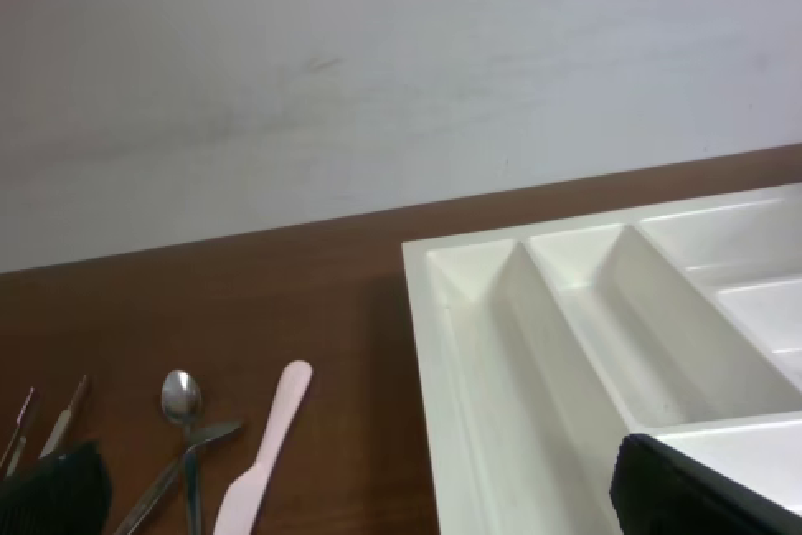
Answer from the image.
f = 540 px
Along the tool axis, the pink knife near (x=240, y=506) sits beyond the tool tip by 14.3 cm.
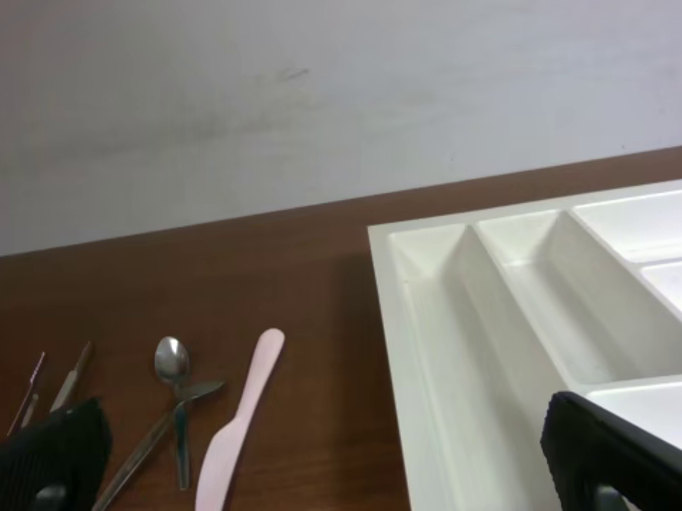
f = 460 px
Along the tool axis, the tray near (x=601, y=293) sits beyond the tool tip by 22.5 cm.
